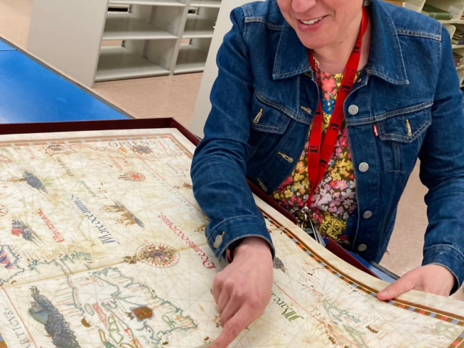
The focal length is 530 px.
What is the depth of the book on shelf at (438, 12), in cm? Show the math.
Edge pixels: (422, 8), (451, 18)
Physical span ≈ 23.2 cm
Span in the image = sqrt((451 - 422)^2 + (18 - 8)^2) = 31 px
Distance = focal length * physical span / span in the image = 530 * 23.2 / 31 = 396.6 cm
